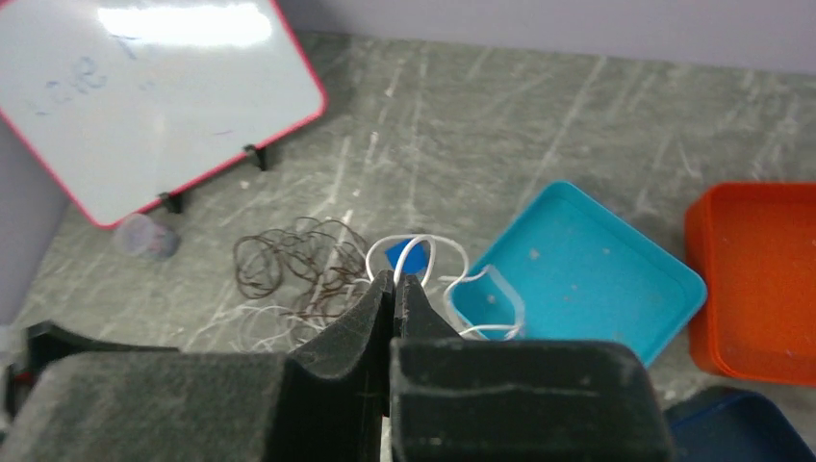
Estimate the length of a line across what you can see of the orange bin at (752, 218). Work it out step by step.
Actual size ≈ 19.1 cm
Edge pixels: (750, 183), (750, 378)
Size in pixels = 378 - 183 = 195 px
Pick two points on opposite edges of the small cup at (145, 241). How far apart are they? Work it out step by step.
Actual size ≈ 4.9 cm
Edge pixels: (138, 255), (155, 223)
Size in pixels = √((155 - 138)² + (255 - 223)²) = 36 px
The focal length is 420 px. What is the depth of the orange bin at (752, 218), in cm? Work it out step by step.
Depth = focal length × actual size / size in pixels = 420 × 19.1 / 195 = 41.1 cm
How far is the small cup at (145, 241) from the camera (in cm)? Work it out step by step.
Depth = focal length × actual size / size in pixels = 420 × 4.9 / 36 = 57.2 cm
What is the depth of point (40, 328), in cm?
35.6
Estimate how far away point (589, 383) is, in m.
0.031
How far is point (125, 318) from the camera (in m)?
0.603
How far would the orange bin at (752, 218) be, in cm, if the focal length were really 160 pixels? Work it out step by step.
Depth = focal length × actual size / size in pixels = 160 × 19.1 / 195 = 15.7 cm
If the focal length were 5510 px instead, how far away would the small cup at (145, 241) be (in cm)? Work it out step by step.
Depth = focal length × actual size / size in pixels = 5510 × 4.9 / 36 = 750.0 cm
